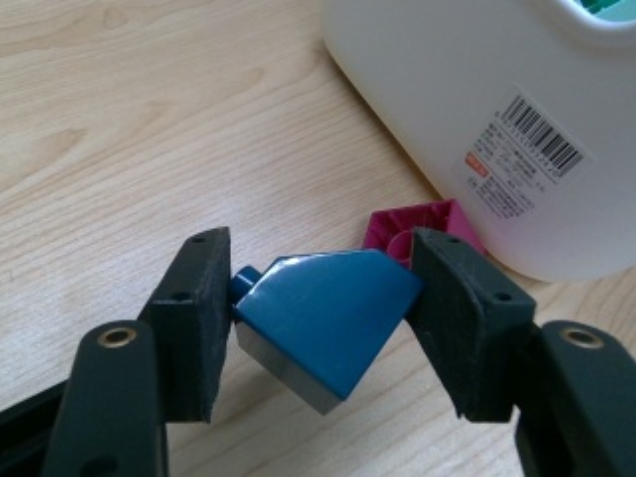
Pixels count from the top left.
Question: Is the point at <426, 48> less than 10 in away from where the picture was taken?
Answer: Yes

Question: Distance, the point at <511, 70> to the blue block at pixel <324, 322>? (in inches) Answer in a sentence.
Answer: My estimate is 3 in.

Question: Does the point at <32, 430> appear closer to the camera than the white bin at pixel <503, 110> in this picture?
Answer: Yes

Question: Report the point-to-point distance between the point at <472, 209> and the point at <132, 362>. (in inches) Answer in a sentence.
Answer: That's roughly 5 in.

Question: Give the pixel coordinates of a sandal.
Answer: I don't see the sandal anywhere in the frame.

